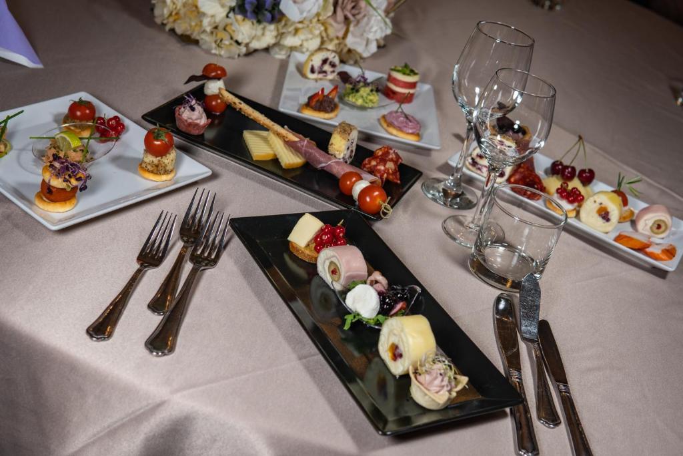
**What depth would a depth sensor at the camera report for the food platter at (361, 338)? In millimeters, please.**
879

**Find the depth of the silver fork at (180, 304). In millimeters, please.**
863

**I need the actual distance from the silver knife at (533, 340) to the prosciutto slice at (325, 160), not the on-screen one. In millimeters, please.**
340

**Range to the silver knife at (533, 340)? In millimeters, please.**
920

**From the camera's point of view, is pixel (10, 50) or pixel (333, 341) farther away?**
pixel (10, 50)

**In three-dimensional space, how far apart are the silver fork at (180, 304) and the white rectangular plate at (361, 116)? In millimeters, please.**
493

